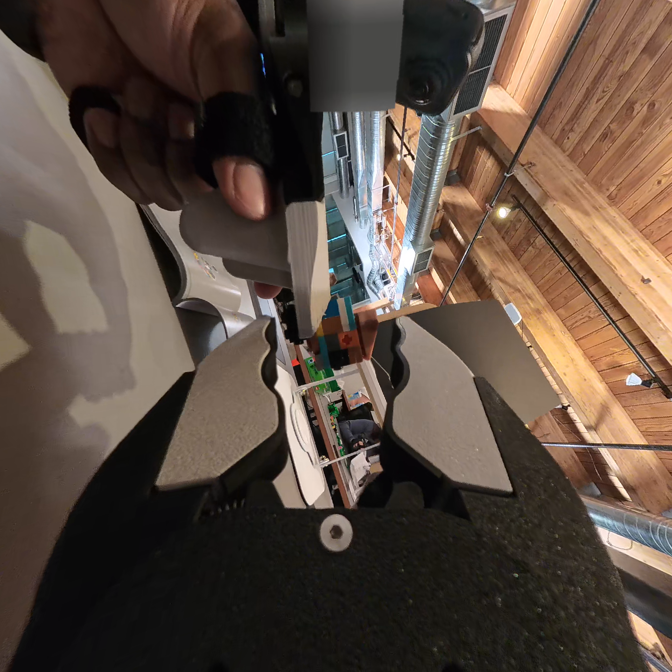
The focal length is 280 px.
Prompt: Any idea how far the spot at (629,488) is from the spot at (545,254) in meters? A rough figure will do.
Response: 2.5 m

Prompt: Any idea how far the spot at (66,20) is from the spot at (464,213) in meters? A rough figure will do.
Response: 4.5 m

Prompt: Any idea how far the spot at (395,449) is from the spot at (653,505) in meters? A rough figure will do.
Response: 4.2 m

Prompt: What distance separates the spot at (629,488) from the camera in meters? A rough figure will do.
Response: 2.7 m

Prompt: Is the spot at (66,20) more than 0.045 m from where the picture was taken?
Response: yes

